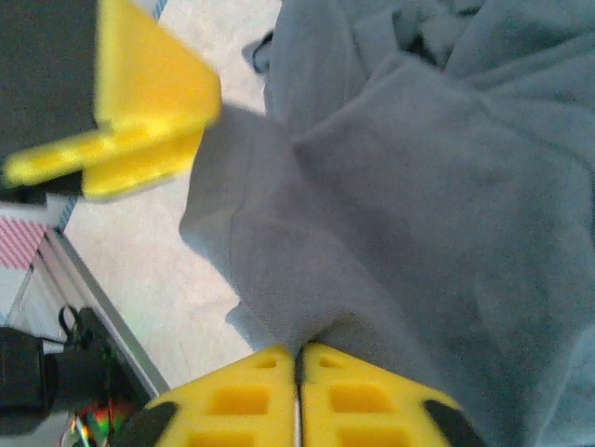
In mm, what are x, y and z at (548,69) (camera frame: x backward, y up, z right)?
(-180, 77, 127)

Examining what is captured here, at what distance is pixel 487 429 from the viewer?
0.136m

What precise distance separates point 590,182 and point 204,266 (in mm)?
308

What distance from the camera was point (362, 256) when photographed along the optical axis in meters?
0.166

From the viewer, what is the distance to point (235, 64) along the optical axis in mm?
402

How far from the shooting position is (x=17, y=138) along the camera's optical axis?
8.3cm

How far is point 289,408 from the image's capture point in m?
0.063

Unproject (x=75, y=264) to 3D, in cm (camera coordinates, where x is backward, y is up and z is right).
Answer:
(-51.5, -5.7, -30.9)

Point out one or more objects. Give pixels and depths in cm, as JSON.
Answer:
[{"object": "shirt", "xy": [409, 214], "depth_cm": 16.7}]

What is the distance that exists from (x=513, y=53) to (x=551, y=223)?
0.113 metres

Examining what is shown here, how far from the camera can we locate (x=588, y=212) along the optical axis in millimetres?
136

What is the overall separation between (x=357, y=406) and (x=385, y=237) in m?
0.105

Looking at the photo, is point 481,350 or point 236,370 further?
point 481,350

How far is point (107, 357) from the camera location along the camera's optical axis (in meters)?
0.405

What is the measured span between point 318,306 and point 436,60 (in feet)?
0.628

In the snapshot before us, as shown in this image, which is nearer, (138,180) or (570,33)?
(138,180)

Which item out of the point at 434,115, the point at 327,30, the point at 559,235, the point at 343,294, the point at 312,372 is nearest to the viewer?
the point at 312,372

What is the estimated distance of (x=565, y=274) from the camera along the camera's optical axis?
132 millimetres
